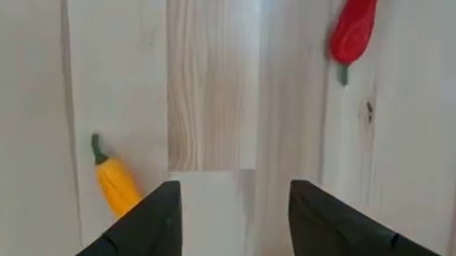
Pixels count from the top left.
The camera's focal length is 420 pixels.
Along where the gripper points, the separation between its tips and the small yellow chili is 8 centimeters.
In the left-right direction, the small yellow chili is displaced from the claw by 5 centimeters to the left.
